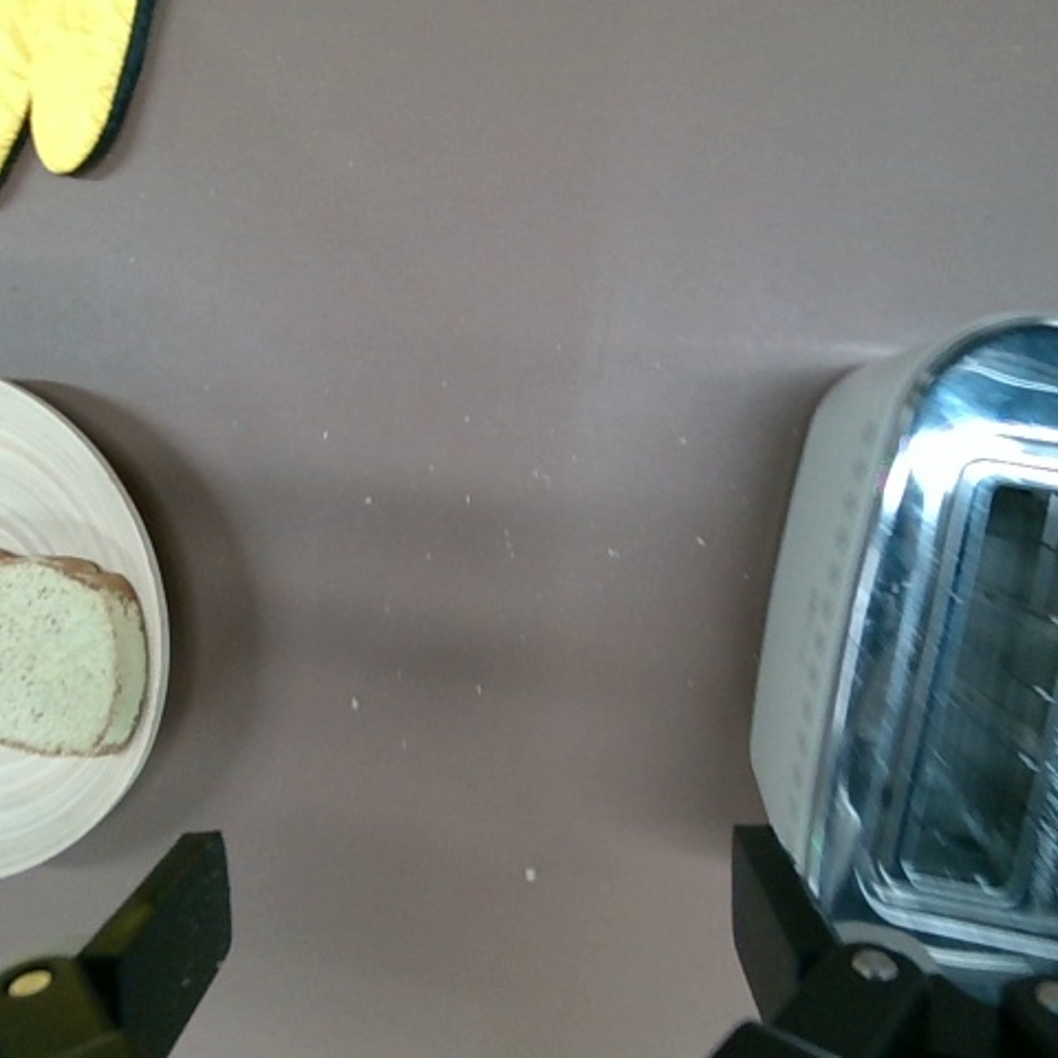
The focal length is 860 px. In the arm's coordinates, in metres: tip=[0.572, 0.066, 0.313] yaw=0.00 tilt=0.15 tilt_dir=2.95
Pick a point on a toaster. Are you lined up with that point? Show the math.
Toaster: at (818, 662)
Where the gripper would land: (596, 591)
Offset right in the image ≈ 0.092 m
Offset up in the image ≈ -0.003 m
Image right, in the arm's axes = (cos(yaw), sin(yaw)) = (cos(0.00), sin(0.00)) = (1.000, 0.000)
Image up, in the arm's axes = (-sin(yaw), cos(yaw)) = (0.000, 1.000)
Move = offset right × image right + offset up × image up = 0.092 × (1.000, 0.000) + (-0.003) × (0.000, 1.000) = (0.092, -0.003) m
Target = tip + move = (0.572, 0.066) + (0.092, -0.003) = (0.664, 0.063) m
Distance to move = √(0.092² + (-0.003)²) = 0.092 m
Lined up (within 0.02 m)? 0.092 ≥ 0.02, so no
